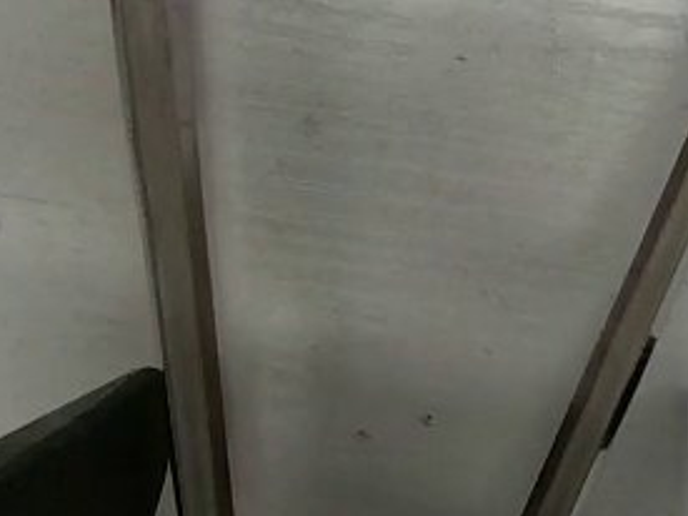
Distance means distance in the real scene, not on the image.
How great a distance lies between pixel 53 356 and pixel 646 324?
0.311 feet

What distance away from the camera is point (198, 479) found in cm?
16.5

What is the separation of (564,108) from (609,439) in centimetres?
5.4

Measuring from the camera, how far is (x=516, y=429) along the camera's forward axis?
15.6 cm

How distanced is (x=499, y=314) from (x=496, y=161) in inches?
0.94

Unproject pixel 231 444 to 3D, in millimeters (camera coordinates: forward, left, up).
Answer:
(163, 18, -31)

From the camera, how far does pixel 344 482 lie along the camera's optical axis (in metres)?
0.162

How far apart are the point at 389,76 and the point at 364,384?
0.159 feet

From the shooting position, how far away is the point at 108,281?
6.29 inches

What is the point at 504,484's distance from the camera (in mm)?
158

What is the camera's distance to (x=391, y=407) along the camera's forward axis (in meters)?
0.158

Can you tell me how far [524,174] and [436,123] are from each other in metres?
0.015

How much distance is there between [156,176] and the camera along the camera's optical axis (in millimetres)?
155

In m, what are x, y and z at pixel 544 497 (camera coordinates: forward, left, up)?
(0.158, -0.033, -0.039)

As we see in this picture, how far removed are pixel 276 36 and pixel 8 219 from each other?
0.051 meters

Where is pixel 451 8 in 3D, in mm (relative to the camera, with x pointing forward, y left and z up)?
(144, -16, 36)

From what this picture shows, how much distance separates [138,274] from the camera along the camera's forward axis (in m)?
0.159

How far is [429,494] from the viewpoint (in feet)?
0.526
